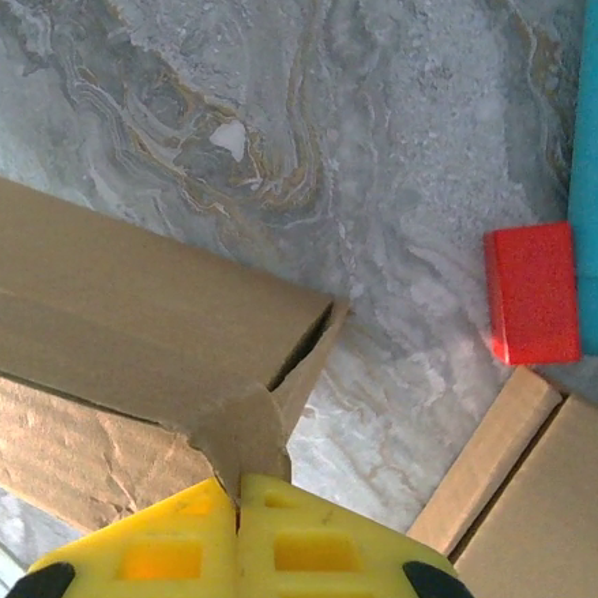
Is the gap between the gripper fingertips and the red block at (x=531, y=267) larger than 40 centimeters, measured in a straight line? (yes/no)
no
is the robot hand on the right or left of the box at (x=546, y=514) in this shot?
left
Which vertical image direction should the gripper follow to keep its distance from the box at (x=546, y=514)?
up
